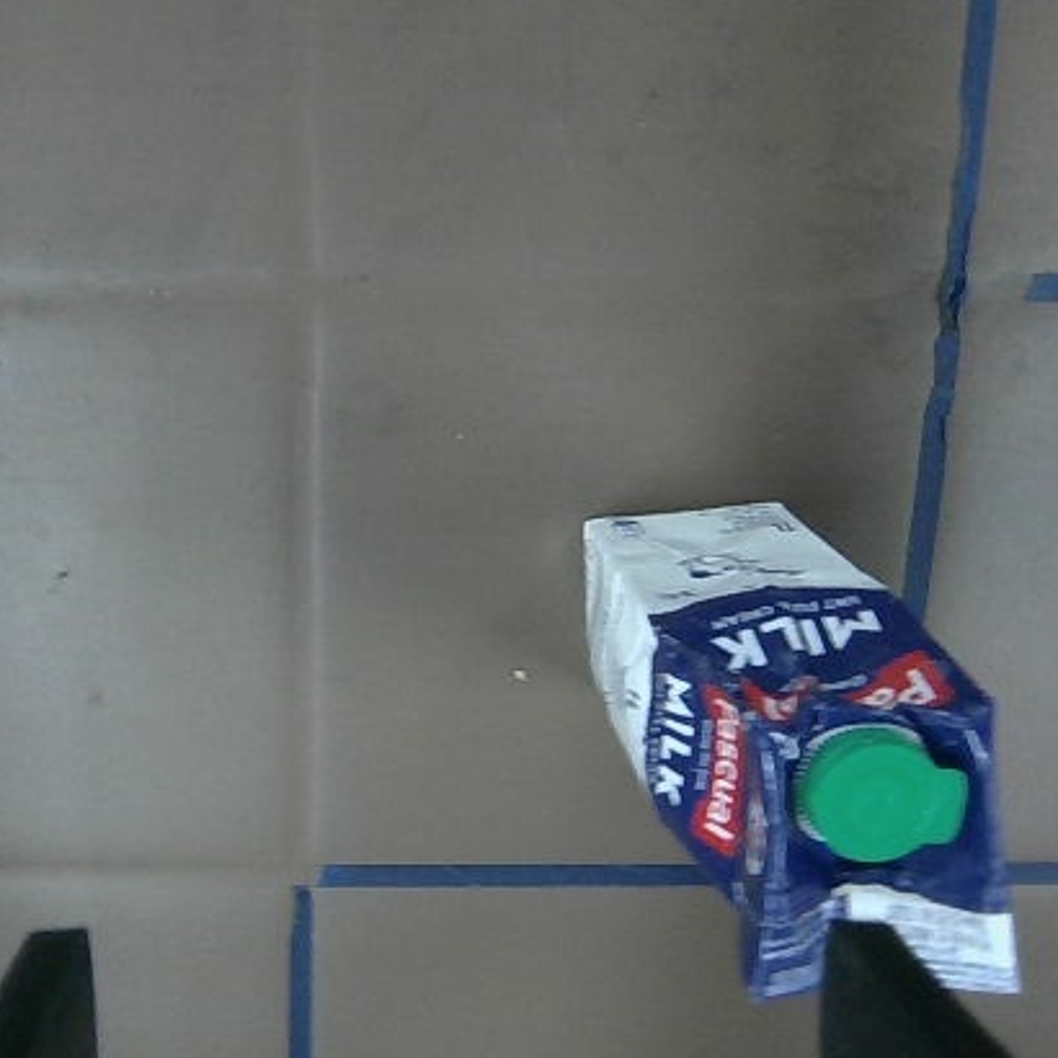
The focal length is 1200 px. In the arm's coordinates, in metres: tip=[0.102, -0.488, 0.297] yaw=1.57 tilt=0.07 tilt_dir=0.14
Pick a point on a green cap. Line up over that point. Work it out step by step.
Green cap: at (876, 793)
Going straight down, the gripper lands at: (390, 539)
Offset right in the image ≈ 0.106 m
Offset up in the image ≈ -0.028 m
Image right, in the arm's axes = (cos(yaw), sin(yaw)) = (cos(1.57), sin(1.57)) = (0.001, 1.000)
Image up, in the arm's axes = (-sin(yaw), cos(yaw)) = (-1.000, 0.001)
Move = offset right × image right + offset up × image up = 0.106 × (0.001, 1.000) + (-0.028) × (-1.000, 0.001) = (0.028, 0.106) m
New position = tip + move = (0.102, -0.488) + (0.028, 0.106) = (0.130, -0.382) m
Distance to move = √(0.028² + 0.106²) = 0.110 m
Already lined up (within 0.02 m)? 0.110 ≥ 0.02, so no
